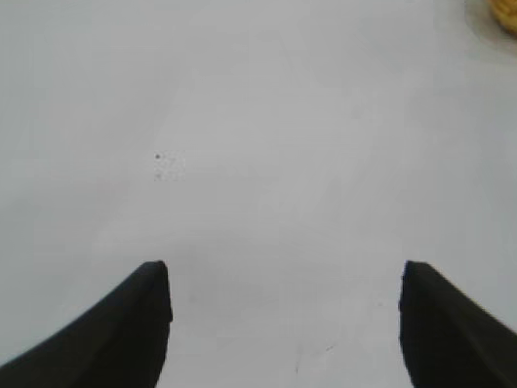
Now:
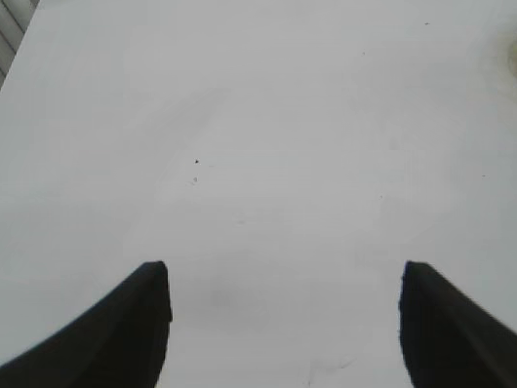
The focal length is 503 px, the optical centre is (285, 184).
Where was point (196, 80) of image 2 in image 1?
[146, 65]
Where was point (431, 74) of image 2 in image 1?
[389, 36]
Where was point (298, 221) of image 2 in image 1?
[270, 205]
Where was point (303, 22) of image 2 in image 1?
out of view
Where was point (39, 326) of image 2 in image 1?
[12, 346]
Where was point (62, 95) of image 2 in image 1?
[3, 96]
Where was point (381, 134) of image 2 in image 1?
[344, 104]
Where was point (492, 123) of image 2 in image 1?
[454, 81]
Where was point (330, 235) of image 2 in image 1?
[303, 216]
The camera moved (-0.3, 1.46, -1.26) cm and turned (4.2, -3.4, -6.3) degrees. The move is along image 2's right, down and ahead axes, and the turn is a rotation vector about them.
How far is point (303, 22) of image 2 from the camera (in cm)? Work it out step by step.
In image 1: out of view, so can't triangulate
Depth by eye: about 54.6 cm
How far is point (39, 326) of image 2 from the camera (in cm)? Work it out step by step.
In image 1: (12, 346)
Lens distortion: small
Corrected for the turn = (12, 346) rotated by (-4.2, 3.4, 6.3) degrees = (26, 352)
Shift in y = 352 - 326 = 26 px
Pixels from centre = 352 - 184 = 168 px
Depth = (focal length * move down - pixels from centre * move ahead) / shift = (503 * 1.46 - 168 * (-1.26)) / 26 = (734.38 - (-211.68)) / 26 = 946.06 / 26 = 36.4 cm
